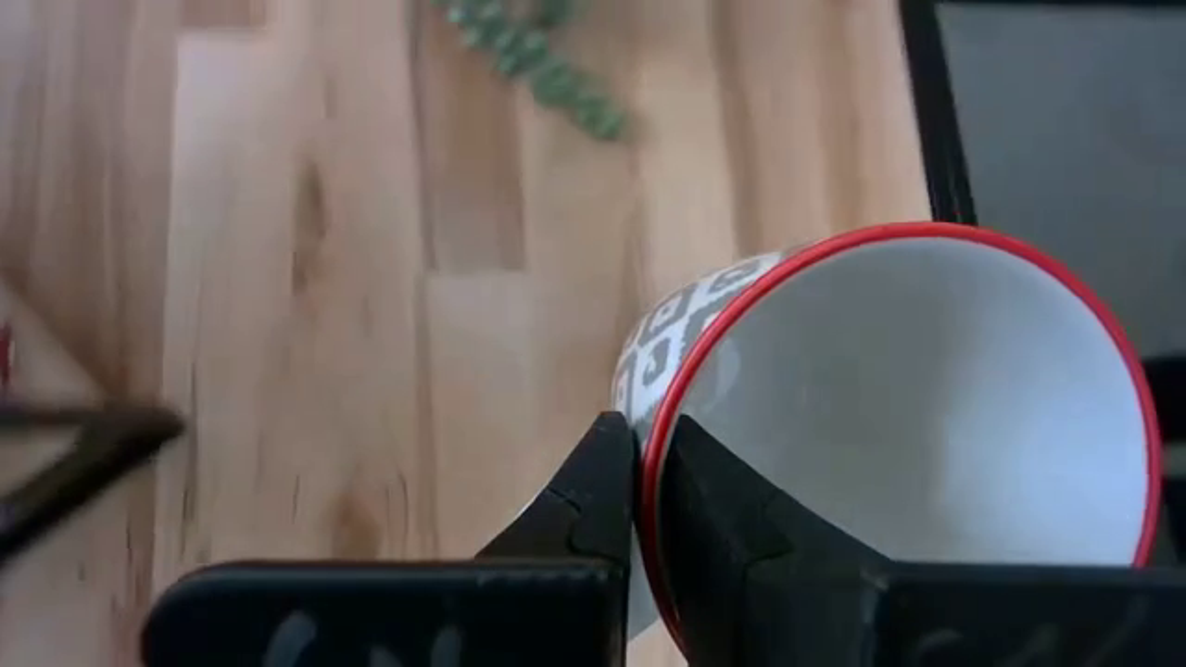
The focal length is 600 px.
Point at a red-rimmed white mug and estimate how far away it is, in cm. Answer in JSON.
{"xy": [899, 360], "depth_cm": 12.0}
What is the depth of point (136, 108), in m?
0.227
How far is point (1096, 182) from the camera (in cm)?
30.3
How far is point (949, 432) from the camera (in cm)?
11.9
